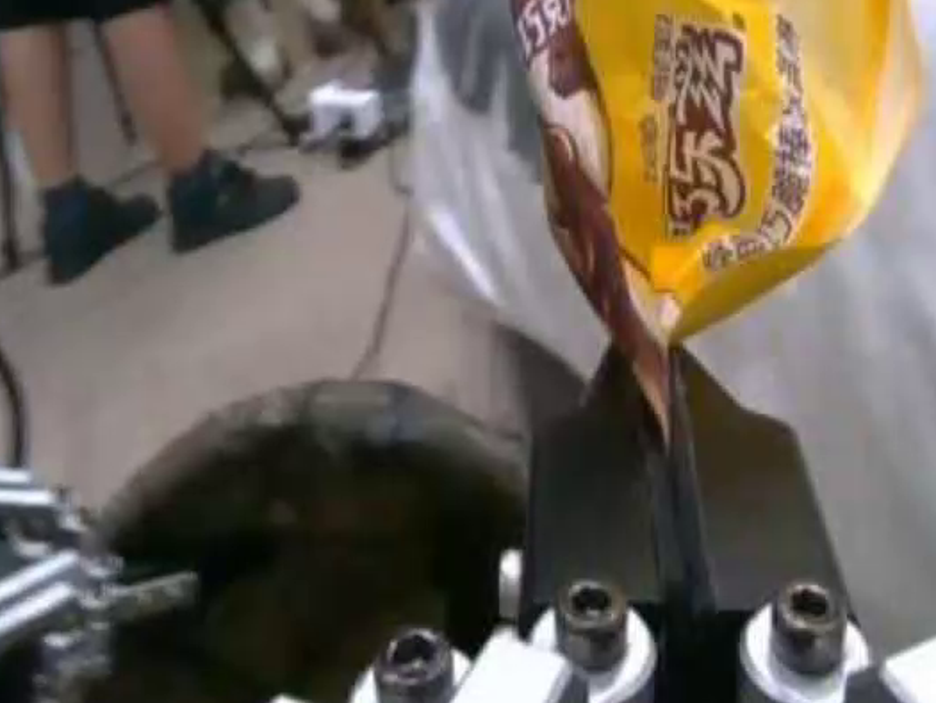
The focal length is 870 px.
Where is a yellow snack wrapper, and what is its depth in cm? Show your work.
Position in the image: (744, 22)
Endpoints: (532, 85), (917, 76)
Apparent span = sqrt((917 - 532)^2 + (85 - 76)^2) = 385 px
Real span ≈ 5.4 cm
Depth = focal length * real span / apparent span = 870 * 5.4 / 385 = 12.2 cm
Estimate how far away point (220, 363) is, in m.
1.498
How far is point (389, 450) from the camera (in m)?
0.304
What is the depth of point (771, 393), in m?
0.423
